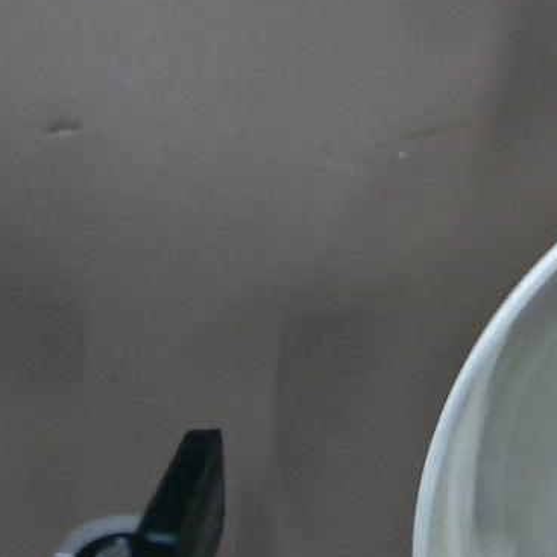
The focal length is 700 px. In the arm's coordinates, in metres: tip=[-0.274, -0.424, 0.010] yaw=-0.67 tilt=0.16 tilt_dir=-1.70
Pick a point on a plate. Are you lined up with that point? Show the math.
Plate: pixel (510, 480)
Spot straight below the gripper: (395, 406)
Offset right in the image ≈ 0.029 m
Offset up in the image ≈ -0.019 m
Image right, in the arm's axes = (cos(yaw), sin(yaw)) = (cos(-0.67), sin(-0.67)) = (0.784, -0.621)
Image up, in the arm's axes = (-sin(yaw), cos(yaw)) = (0.621, 0.784)
Move = offset right × image right + offset up × image up = 0.029 × (0.784, -0.621) + (-0.019) × (0.621, 0.784) = (0.011, -0.033) m
New position = tip + move = (-0.274, -0.424) + (0.011, -0.033) = (-0.263, -0.457) m
Distance to move = √(0.011² + (-0.033)²) = 0.035 m
Lined up (within 0.02 m)? 0.035 ≥ 0.02, so no
